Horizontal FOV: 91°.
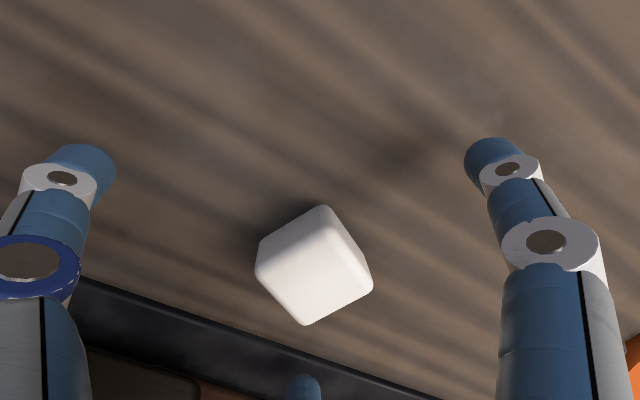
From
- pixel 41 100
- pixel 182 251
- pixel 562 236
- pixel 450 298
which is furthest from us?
pixel 450 298

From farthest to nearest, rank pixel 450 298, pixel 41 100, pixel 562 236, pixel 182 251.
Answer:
pixel 450 298 → pixel 182 251 → pixel 41 100 → pixel 562 236

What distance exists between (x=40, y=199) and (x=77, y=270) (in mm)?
26

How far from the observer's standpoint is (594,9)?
0.122 m

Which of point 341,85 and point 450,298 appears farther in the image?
point 450,298

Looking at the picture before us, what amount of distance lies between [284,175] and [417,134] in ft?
0.199

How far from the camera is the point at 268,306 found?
0.171m

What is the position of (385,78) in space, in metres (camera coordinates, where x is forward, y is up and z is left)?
(0.127, 0.048, -0.026)

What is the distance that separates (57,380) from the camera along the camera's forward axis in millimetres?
49

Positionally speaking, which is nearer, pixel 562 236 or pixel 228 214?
pixel 562 236

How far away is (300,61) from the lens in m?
0.122

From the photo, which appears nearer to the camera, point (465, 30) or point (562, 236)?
point (562, 236)

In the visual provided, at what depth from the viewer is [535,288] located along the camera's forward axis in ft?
0.202

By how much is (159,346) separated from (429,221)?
15.6 cm

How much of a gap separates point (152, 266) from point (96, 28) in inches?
4.04

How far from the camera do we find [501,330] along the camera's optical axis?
63 mm

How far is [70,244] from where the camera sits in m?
0.073

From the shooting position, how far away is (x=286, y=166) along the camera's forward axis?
13.9 cm

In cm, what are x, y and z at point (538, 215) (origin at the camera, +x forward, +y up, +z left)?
(7.6, -0.4, -5.2)

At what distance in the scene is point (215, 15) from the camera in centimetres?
11.3

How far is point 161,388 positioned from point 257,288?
0.061 metres

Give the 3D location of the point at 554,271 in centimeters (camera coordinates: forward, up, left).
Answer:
(6.2, -1.4, -4.6)

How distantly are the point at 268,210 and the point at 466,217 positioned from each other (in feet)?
0.318
